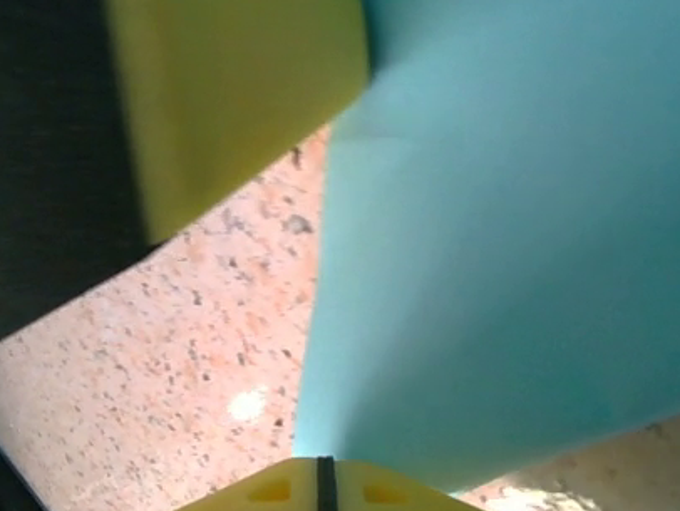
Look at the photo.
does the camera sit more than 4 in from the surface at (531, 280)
no
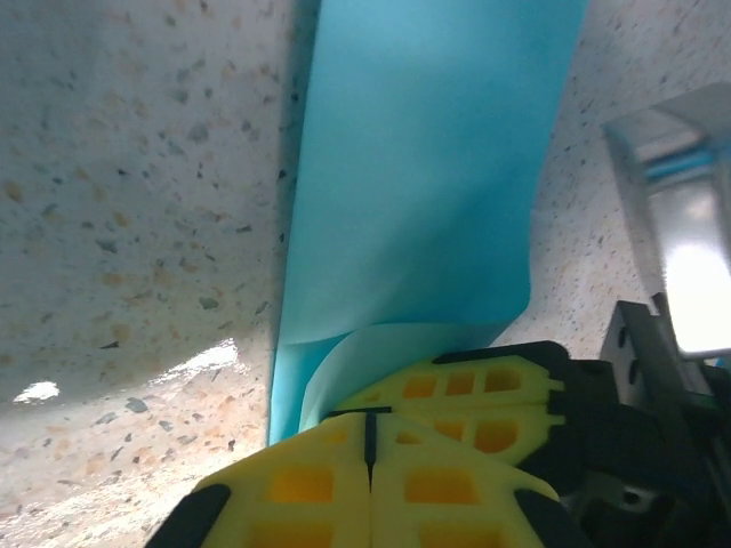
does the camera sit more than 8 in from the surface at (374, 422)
no
